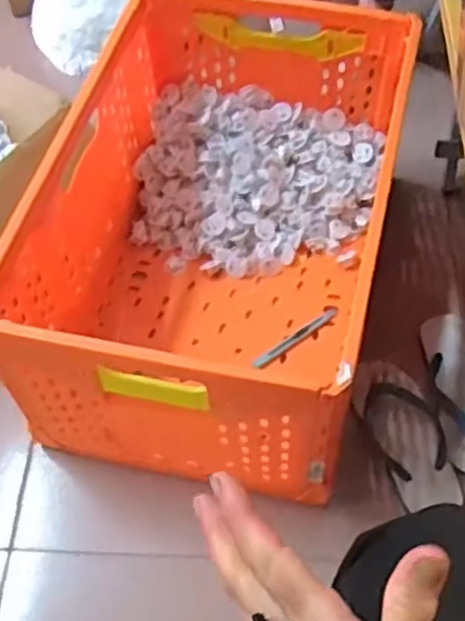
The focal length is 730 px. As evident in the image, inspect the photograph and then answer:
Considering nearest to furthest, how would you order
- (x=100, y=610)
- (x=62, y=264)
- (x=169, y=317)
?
(x=100, y=610) < (x=62, y=264) < (x=169, y=317)

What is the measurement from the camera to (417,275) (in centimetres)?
113.3

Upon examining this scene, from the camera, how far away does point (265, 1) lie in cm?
104.1

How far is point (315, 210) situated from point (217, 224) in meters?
0.155

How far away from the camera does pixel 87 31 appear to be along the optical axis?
1376 mm

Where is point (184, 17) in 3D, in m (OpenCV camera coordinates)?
(-0.068, -0.424, 1.093)

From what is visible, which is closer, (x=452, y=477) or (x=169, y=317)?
(x=452, y=477)

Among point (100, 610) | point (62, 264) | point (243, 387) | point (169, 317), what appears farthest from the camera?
point (169, 317)

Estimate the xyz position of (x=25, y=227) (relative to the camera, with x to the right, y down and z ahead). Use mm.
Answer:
(-228, -90, 823)

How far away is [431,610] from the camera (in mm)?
315

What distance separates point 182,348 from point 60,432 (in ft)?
0.770

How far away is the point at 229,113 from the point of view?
116.2cm

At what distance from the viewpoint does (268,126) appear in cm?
115.4

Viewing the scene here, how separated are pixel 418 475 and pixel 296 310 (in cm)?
30.4

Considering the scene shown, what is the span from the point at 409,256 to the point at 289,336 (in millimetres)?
243

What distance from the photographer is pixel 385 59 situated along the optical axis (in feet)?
3.497

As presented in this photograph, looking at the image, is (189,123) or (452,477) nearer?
(452,477)

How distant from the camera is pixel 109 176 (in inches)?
40.83

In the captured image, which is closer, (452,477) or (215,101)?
(452,477)

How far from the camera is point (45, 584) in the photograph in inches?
34.77

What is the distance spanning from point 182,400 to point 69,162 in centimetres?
34.1

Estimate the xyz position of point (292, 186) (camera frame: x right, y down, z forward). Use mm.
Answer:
(94, -191, 1144)

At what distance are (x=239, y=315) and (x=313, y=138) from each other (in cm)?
30.2
